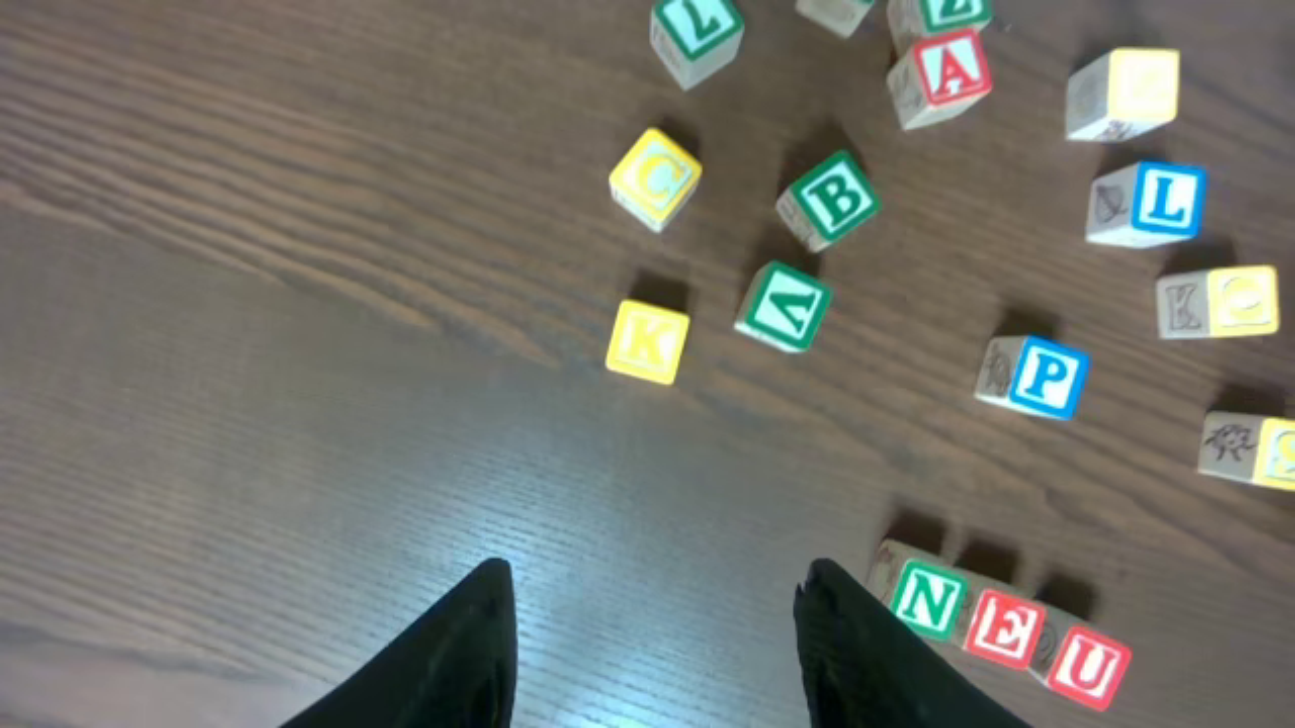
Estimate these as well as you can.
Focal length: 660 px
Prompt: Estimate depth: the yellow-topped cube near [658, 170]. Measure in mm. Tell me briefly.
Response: In camera coordinates, the yellow-topped cube near [658, 170] has a depth of 279 mm.

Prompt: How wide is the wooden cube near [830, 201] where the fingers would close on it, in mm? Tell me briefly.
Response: Edge to edge, the wooden cube near [830, 201] spans 37 mm.

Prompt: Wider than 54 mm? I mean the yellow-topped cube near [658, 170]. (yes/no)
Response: No.

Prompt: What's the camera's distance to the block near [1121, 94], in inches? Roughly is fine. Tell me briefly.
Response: The block near [1121, 94] appears at a camera distance of 11 in.

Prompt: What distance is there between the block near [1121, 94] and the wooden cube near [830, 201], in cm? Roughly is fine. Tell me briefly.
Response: From the block near [1121, 94] to the wooden cube near [830, 201] it is 14 cm.

